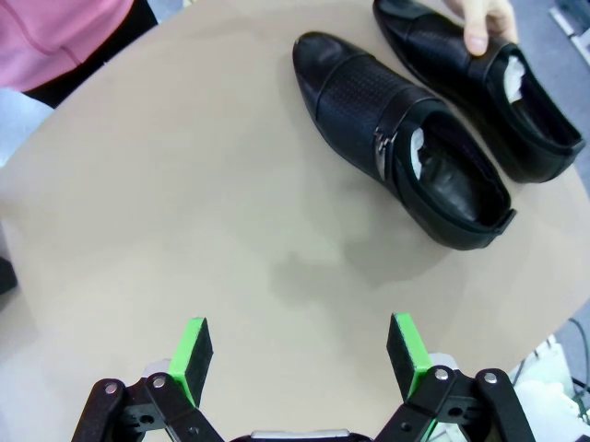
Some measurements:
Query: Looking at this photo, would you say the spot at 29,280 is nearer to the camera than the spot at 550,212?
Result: No
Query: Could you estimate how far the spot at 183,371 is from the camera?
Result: About 3.8 inches
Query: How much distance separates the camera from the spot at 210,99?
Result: About 13.6 inches
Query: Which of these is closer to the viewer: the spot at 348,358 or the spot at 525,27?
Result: The spot at 348,358
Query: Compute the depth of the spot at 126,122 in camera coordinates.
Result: About 13.9 inches
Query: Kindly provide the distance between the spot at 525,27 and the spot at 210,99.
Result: About 69.8 inches
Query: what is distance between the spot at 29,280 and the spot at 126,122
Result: About 10.4 inches
